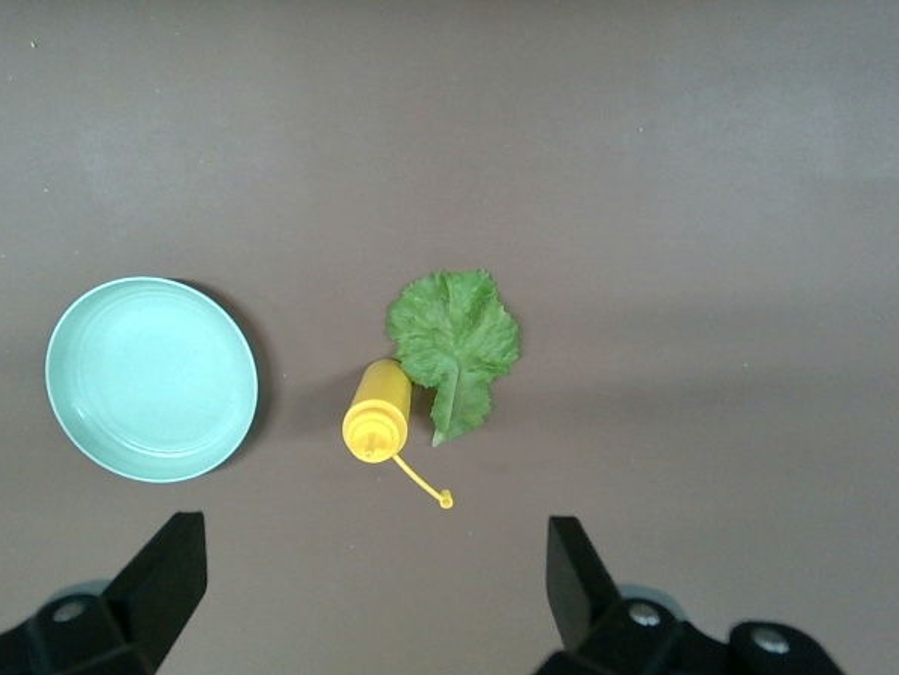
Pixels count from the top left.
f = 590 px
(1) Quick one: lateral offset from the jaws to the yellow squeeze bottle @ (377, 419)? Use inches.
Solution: 0.7in to the left
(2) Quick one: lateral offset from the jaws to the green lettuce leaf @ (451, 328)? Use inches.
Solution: 1.7in to the right
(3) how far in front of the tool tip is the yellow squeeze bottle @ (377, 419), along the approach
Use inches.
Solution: 9.7in
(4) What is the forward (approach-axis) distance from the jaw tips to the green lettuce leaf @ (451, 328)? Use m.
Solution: 0.377m
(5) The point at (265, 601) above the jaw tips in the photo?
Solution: no
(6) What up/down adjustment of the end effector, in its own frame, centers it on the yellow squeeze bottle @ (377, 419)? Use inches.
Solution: 1.6in down
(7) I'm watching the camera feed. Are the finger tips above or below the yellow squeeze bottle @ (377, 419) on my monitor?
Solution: below
